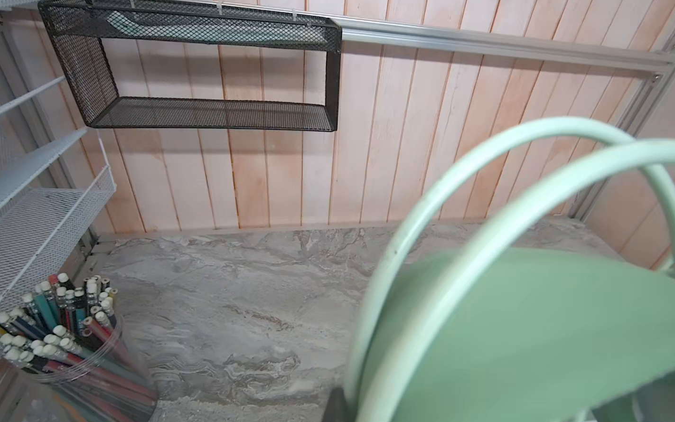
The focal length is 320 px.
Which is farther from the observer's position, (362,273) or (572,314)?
(362,273)

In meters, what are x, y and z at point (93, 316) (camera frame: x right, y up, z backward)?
(-0.223, -0.091, -0.304)

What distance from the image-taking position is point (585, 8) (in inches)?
23.63

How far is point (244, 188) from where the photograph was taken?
26.97 inches

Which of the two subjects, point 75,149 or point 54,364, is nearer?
point 54,364

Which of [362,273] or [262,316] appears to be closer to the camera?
[262,316]

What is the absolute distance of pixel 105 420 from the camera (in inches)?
14.01

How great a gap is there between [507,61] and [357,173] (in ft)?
1.218

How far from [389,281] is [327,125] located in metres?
0.432

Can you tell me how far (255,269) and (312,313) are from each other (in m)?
0.144

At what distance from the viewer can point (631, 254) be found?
2.443ft

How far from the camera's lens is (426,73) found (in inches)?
24.57

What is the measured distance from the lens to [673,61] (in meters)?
0.638

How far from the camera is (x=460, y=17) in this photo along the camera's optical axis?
0.580 metres

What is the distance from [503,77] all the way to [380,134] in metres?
0.278

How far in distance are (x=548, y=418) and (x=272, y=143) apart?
0.638 meters

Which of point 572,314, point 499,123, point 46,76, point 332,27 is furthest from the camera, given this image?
point 499,123

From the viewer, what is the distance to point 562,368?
57 mm

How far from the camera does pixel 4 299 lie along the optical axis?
31.0cm

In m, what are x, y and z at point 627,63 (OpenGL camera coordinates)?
(0.594, 0.281, -0.627)

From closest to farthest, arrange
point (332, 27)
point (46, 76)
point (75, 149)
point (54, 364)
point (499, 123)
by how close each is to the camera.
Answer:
point (54, 364) < point (332, 27) < point (46, 76) < point (75, 149) < point (499, 123)

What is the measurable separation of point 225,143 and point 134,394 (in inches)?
16.04

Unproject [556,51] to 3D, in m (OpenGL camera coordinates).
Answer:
(0.417, 0.284, -0.592)
